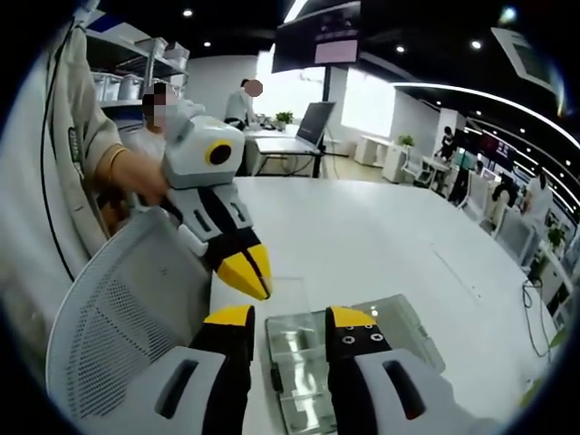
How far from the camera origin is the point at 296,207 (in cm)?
56.0

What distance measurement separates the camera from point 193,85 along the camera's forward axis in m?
3.212

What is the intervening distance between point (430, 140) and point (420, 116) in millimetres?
840

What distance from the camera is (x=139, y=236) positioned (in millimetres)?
188

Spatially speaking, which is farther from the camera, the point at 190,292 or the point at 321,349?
the point at 190,292

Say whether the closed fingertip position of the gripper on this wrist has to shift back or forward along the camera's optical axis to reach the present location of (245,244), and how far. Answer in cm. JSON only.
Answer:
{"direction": "forward", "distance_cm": 4.6}

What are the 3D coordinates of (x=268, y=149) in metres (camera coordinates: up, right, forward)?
(0.308, -0.093, 0.773)

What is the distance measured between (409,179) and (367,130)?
210.4cm

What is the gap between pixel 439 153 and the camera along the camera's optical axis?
302.2 centimetres

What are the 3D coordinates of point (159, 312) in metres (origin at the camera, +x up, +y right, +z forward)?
(-0.119, -0.171, 0.187)

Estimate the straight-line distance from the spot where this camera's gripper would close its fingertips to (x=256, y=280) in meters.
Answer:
0.045

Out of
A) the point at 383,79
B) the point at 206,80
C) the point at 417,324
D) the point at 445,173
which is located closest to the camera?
the point at 417,324

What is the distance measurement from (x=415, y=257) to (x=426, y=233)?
17.9 centimetres

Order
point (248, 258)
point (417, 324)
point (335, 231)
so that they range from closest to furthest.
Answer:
point (248, 258) → point (417, 324) → point (335, 231)

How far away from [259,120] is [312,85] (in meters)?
2.027

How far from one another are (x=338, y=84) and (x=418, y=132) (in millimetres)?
2749

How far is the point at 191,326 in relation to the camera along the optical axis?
225 mm

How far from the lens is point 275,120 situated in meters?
2.909

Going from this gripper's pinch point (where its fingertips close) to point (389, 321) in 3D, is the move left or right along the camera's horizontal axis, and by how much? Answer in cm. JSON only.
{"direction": "right", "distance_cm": 14.4}

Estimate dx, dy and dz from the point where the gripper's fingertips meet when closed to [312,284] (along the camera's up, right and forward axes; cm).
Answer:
(-4.9, 3.4, 19.8)

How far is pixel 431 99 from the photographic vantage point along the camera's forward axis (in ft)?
11.814

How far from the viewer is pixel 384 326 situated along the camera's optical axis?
22.4cm

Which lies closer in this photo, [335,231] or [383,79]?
[335,231]

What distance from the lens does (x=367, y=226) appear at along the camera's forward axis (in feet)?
1.680

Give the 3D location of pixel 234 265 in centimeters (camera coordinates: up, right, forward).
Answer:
(-3.7, -4.6, 14.9)

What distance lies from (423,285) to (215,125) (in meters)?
0.456

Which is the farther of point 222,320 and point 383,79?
point 383,79
